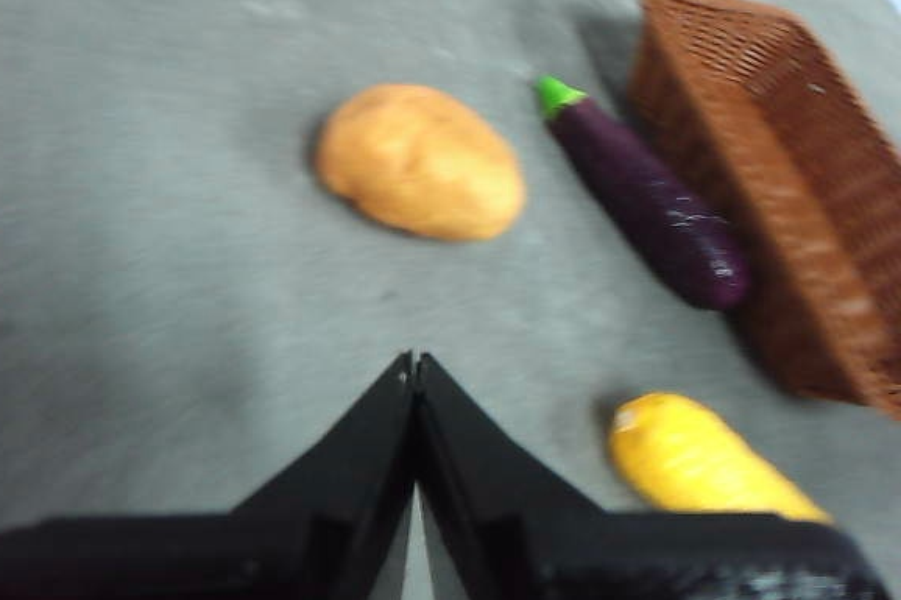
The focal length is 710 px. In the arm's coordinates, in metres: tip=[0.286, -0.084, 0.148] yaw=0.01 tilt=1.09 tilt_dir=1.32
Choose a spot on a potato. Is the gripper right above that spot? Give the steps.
Potato: at (423, 161)
Spot straight below the gripper: (231, 556)
Error right in the image ≈ 0.040 m
Error up in the image ≈ 0.141 m
Image right, in the arm's axes = (cos(yaw), sin(yaw)) = (cos(0.01), sin(0.01)) = (1.000, 0.010)
Image up, in the arm's axes = (-sin(yaw), cos(yaw)) = (-0.010, 1.000)
Move = error right * image right + error up * image up = 0.040 * (1.000, 0.010) + 0.141 * (-0.010, 1.000) = (0.039, 0.141) m
New position = tip + move = (0.286, -0.084) + (0.039, 0.141) = (0.325, 0.057) m
Distance to move = sqrt(0.039^2 + 0.141^2) = 0.146 m
Lined up (within 0.02 m)? 0.146 >= 0.02, so no
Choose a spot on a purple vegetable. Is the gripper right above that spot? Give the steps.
Purple vegetable: at (653, 200)
Spot straight below the gripper: (231, 556)
Error right in the image ≈ 0.187 m
Error up in the image ≈ 0.190 m
Image right, in the arm's axes = (cos(yaw), sin(yaw)) = (cos(0.01), sin(0.01)) = (1.000, 0.010)
Image up, in the arm's axes = (-sin(yaw), cos(yaw)) = (-0.010, 1.000)
Move = error right * image right + error up * image up = 0.187 * (1.000, 0.010) + 0.190 * (-0.010, 1.000) = (0.185, 0.192) m
New position = tip + move = (0.286, -0.084) + (0.185, 0.192) = (0.471, 0.108) m
Distance to move = sqrt(0.185^2 + 0.192^2) = 0.267 m
Lined up (within 0.02 m)? 0.267 >= 0.02, so no
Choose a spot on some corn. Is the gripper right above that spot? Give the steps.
Corn: at (697, 455)
Spot straight below the gripper: (231, 556)
Error right in the image ≈ 0.179 m
Error up in the image ≈ 0.051 m
Image right, in the arm's axes = (cos(yaw), sin(yaw)) = (cos(0.01), sin(0.01)) = (1.000, 0.010)
Image up, in the arm's axes = (-sin(yaw), cos(yaw)) = (-0.010, 1.000)
Move = error right * image right + error up * image up = 0.179 * (1.000, 0.010) + 0.051 * (-0.010, 1.000) = (0.178, 0.053) m
New position = tip + move = (0.286, -0.084) + (0.178, 0.053) = (0.464, -0.031) m
Distance to move = sqrt(0.178^2 + 0.053^2) = 0.186 m
Lined up (within 0.02 m)? 0.186 >= 0.02, so no
